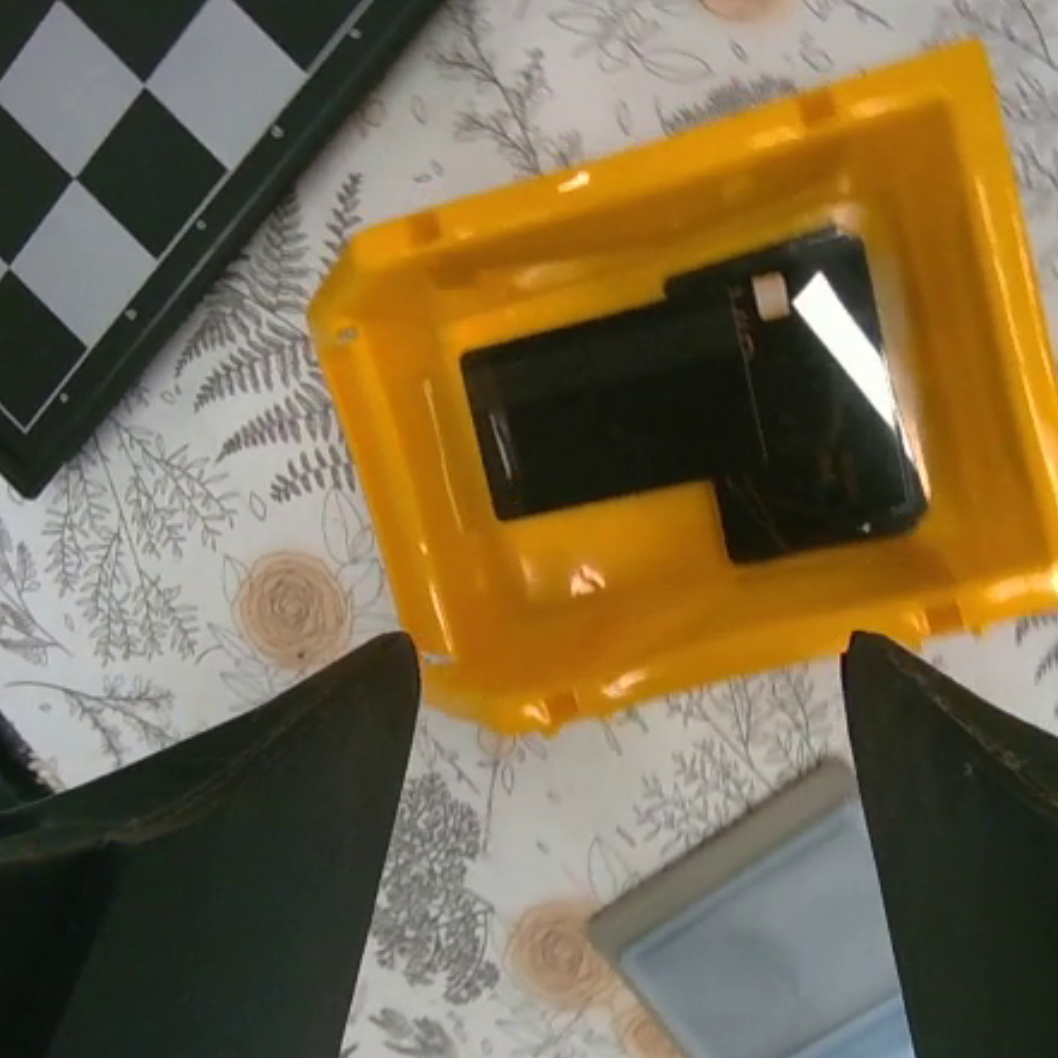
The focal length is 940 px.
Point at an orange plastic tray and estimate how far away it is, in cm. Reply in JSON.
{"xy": [552, 617], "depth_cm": 29.2}
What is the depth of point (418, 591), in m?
0.256
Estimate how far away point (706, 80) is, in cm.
27.0
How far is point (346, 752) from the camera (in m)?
0.115
